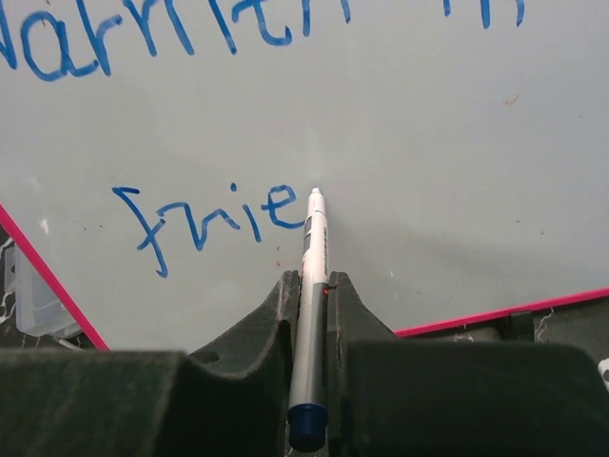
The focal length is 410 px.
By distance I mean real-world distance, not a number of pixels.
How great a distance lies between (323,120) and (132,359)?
17.1cm

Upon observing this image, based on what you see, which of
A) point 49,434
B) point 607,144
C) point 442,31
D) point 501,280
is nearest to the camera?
point 49,434

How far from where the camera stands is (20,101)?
0.188 meters

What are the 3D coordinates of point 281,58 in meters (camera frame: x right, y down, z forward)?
(-0.010, -0.073, 0.179)

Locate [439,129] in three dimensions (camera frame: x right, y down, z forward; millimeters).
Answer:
(65, -47, 194)

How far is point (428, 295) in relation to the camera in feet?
0.803

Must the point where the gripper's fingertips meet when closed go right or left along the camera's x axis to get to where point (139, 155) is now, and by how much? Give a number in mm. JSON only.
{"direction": "left", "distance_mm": 82}

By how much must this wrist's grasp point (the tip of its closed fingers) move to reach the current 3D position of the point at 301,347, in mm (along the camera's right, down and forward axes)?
(-5, 11, -45)

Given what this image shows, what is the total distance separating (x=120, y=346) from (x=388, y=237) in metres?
0.179

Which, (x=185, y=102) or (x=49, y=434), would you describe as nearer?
(x=49, y=434)

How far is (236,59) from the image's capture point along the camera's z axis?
0.587 feet

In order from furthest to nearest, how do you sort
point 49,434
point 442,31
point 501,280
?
point 501,280
point 442,31
point 49,434

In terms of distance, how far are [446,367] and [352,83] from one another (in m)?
0.169

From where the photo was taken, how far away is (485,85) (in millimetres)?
183

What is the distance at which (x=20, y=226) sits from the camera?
0.219m

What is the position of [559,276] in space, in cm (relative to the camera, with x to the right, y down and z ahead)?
(15.3, 2.9, 23.5)

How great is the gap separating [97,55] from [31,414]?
7.16 inches

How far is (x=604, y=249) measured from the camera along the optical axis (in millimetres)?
223

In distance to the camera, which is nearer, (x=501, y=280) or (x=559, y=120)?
(x=559, y=120)

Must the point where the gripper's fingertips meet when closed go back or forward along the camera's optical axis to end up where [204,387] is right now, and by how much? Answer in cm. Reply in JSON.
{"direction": "back", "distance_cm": 10.5}

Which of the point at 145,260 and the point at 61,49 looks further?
the point at 145,260

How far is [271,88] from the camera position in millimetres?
185

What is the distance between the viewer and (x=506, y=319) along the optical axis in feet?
0.837

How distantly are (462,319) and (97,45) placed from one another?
24.1 cm

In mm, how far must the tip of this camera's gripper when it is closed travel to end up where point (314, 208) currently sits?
47

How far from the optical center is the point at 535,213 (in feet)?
0.705

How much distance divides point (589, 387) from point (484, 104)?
0.183m
